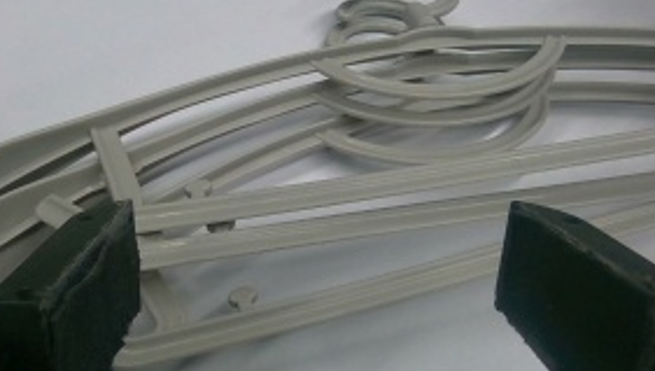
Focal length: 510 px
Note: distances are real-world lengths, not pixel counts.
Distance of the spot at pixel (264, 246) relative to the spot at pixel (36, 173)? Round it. Approximately 0.10 m
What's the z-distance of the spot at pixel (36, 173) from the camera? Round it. Approximately 0.19 m
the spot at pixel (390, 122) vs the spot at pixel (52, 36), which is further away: The spot at pixel (52, 36)
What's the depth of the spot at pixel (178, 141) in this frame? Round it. Approximately 0.22 m
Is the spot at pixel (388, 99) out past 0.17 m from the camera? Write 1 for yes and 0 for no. 1
